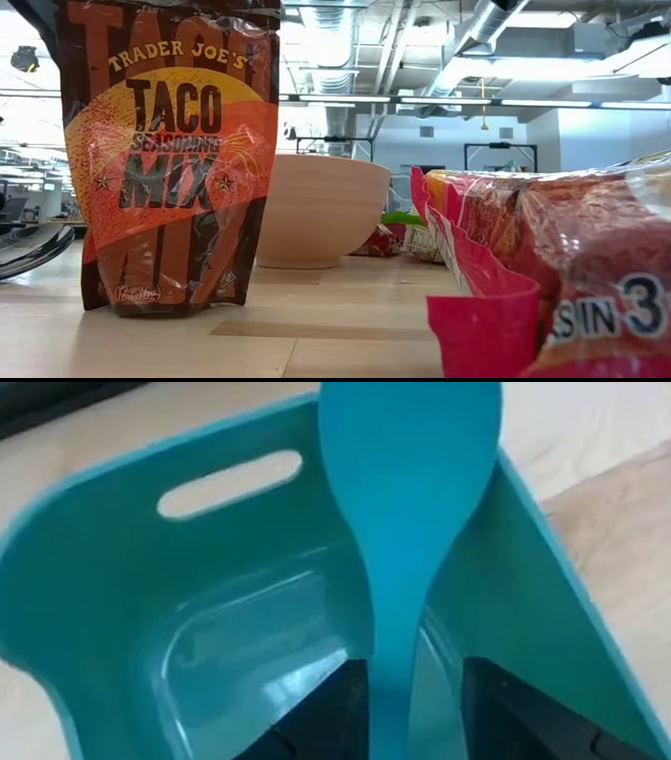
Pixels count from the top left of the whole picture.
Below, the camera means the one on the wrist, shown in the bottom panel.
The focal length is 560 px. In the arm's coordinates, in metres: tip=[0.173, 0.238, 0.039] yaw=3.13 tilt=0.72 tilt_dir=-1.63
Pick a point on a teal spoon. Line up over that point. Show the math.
Teal spoon: pixel (406, 428)
Where the gripper would land: (420, 687)
Gap right in the picture ≈ -0.004 m
Gap up in the picture ≈ 0.046 m
Picture right, in the arm's axes = (cos(yaw), sin(yaw)) = (cos(3.13), sin(3.13)) = (-1.000, 0.012)
Picture up, in the arm's axes = (-sin(yaw), cos(yaw)) = (-0.012, -1.000)
Move = gap right × picture right + gap up × picture up = -0.004 × (-1.000, 0.012) + 0.046 × (-0.012, -1.000) = (0.003, -0.046) m
Goal = tip + move = (0.173, 0.238) + (0.003, -0.046) = (0.176, 0.192) m
Distance to move = √(0.003² + (-0.046)²) = 0.046 m
Lined up already (within 0.02 m)? 0.046 ≥ 0.02, so no
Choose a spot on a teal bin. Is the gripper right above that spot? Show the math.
Teal bin: pixel (77, 599)
Where the gripper would land: (420, 687)
Gap right in the picture ≈ -0.071 m
Gap up in the picture ≈ 0.017 m
Picture right, in the arm's axes = (cos(yaw), sin(yaw)) = (cos(3.13), sin(3.13)) = (-1.000, 0.012)
Picture up, in the arm's axes = (-sin(yaw), cos(yaw)) = (-0.012, -1.000)
Move = gap right × picture right + gap up × picture up = -0.071 × (-1.000, 0.012) + 0.017 × (-0.012, -1.000) = (0.071, -0.018) m
Goal = tip + move = (0.173, 0.238) + (0.071, -0.018) = (0.244, 0.220) m
Distance to move = √(0.071² + (-0.018)²) = 0.073 m
Lined up (within 0.02 m)? 0.073 ≥ 0.02, so no
